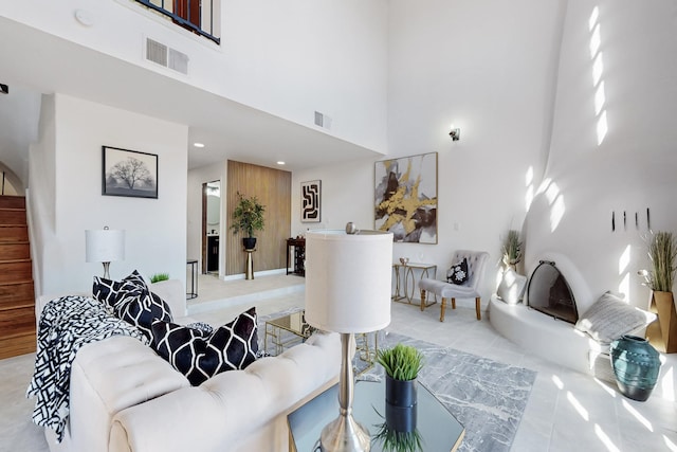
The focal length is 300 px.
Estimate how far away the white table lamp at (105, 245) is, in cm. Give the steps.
Edges: (85, 245), (125, 245)
Physical size ≈ 31.8 cm
Size in pixels = 125 - 85 = 40 px
Depth = focal length × physical size / size in pixels = 300 × 31.8 / 40 = 238.5 cm
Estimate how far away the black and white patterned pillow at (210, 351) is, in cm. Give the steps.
Edges: (150, 346), (258, 330)
Physical size ≈ 40.6 cm
Size in pixels = √((258 - 150)² + (346 - 330)²) = 109 px
Depth = focal length × physical size / size in pixels = 300 × 40.6 / 109 = 111.7 cm
